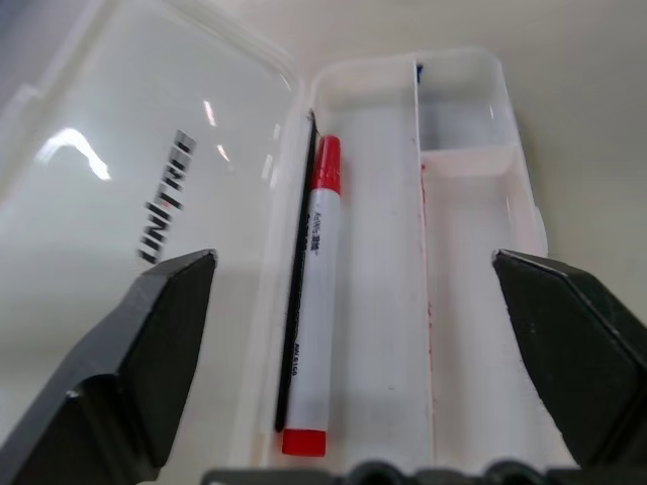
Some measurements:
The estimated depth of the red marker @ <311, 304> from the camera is 141 mm.
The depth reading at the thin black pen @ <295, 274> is 147 mm.
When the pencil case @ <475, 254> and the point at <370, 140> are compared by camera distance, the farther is the point at <370, 140>.
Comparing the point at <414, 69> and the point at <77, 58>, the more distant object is the point at <414, 69>.
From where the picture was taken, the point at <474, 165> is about 161 mm away.
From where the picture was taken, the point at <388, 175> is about 173 mm away.
